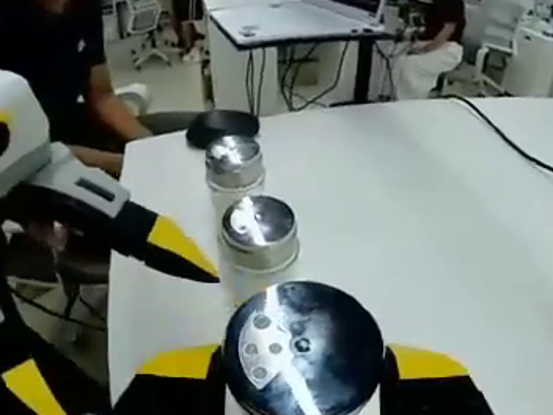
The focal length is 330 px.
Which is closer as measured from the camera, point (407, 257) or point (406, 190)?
point (407, 257)

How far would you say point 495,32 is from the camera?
6.810 ft

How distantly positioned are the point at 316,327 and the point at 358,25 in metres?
0.54

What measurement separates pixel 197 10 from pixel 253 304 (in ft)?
11.95

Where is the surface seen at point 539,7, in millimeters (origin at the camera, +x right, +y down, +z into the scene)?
(4046, -3155, 3193)

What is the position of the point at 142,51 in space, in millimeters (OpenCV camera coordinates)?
(-1628, -1833, 3385)

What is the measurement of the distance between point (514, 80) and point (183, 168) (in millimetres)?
3313

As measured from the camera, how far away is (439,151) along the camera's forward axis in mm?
414

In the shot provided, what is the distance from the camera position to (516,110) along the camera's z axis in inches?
21.49

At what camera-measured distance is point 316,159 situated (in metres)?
0.40

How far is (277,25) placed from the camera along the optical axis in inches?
19.89

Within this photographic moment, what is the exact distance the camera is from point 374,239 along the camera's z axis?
29.7 cm

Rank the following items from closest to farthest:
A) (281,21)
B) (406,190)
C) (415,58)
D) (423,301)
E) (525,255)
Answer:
(423,301)
(525,255)
(406,190)
(281,21)
(415,58)

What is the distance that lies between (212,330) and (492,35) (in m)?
3.07

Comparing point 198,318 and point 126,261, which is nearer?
point 198,318

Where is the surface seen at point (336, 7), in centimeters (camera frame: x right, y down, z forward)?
(11.7, -41.1, 58.0)

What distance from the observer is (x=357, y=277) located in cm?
26.6

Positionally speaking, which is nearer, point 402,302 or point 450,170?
point 402,302

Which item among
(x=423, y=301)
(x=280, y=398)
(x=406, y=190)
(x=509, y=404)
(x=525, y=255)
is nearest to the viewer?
(x=280, y=398)

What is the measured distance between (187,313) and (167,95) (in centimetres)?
255.4

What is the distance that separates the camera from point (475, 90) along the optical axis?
2.50 meters

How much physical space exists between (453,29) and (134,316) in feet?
6.96

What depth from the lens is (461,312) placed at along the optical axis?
231mm
